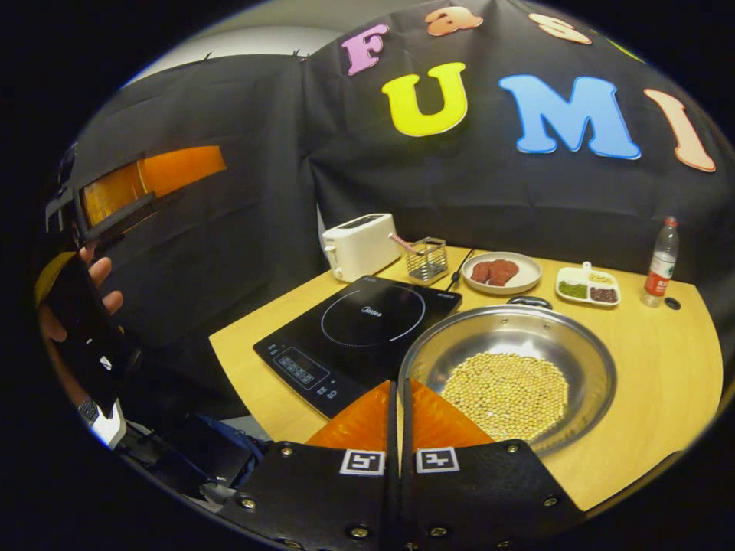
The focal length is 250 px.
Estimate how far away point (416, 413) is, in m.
0.10
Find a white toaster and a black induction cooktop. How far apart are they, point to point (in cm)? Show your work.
White toaster: at (360, 249), depth ≈ 65.9 cm
Black induction cooktop: at (334, 353), depth ≈ 36.4 cm
Difference across the image ≈ 22.5 cm
Depth difference = 65.9 - 36.4 = 29.5 cm
Distance = sqrt(difference across the image^2 + depth difference^2) = sqrt(22.5^2 + 29.5^2) = 37.1 cm
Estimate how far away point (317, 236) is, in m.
1.04
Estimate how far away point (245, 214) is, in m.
1.06
